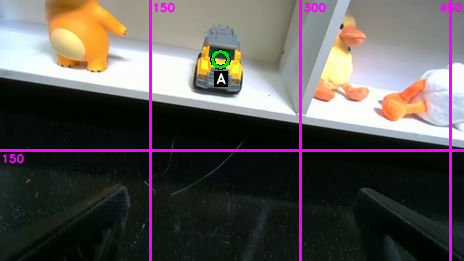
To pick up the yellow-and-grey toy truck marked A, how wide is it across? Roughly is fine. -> 6 cm
